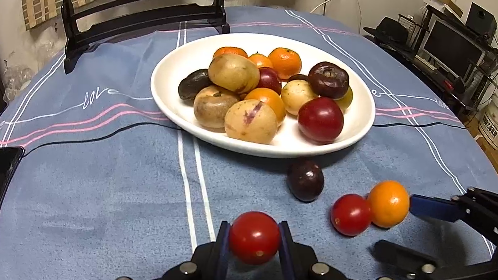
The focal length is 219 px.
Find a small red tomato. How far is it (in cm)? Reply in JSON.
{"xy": [254, 243], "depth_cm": 9.9}
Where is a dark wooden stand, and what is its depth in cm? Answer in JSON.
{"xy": [139, 13], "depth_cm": 32.7}
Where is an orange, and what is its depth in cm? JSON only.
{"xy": [388, 203], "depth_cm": 13.9}
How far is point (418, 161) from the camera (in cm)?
20.8
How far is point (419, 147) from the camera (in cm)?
22.4
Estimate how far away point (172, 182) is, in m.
0.164
